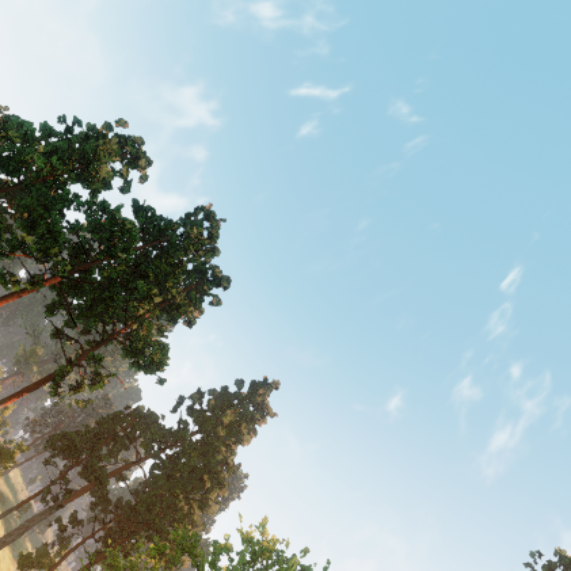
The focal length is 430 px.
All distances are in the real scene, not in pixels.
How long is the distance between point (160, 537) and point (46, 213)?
1446 inches

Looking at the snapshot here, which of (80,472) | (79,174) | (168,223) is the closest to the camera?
(79,174)

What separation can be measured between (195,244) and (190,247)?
84 centimetres

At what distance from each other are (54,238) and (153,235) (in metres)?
11.2

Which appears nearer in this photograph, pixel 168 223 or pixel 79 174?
pixel 79 174

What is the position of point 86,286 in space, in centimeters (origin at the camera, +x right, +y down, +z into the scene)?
(-1828, 16, 3765)

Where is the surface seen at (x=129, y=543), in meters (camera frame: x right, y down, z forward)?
(-19.02, 31.28, 47.57)

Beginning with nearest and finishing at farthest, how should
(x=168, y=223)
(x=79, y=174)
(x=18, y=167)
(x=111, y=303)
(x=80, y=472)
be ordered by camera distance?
(x=18, y=167) < (x=111, y=303) < (x=79, y=174) < (x=168, y=223) < (x=80, y=472)

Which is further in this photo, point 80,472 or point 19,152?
point 80,472

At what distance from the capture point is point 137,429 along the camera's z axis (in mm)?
55480

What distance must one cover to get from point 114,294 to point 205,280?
12503 millimetres

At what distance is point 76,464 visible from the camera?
4757 centimetres

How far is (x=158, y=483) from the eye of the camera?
152 feet

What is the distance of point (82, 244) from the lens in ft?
125

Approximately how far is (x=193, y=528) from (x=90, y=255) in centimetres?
3311

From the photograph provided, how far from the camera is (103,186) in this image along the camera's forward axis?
40.6 metres

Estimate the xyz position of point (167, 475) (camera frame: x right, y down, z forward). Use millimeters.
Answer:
(-14228, 22681, 48209)

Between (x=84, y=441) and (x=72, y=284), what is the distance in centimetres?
2086

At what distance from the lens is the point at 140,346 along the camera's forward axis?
126 feet

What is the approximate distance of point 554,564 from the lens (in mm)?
59254

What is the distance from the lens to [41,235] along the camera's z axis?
35031 mm

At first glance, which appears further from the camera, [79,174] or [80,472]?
[80,472]

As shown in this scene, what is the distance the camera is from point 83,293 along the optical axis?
3790 cm
